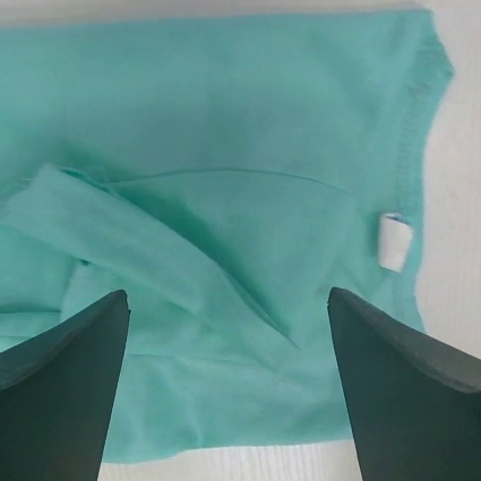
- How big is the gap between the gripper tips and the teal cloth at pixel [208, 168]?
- 0.115 m
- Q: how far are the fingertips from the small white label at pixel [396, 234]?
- 0.149 m
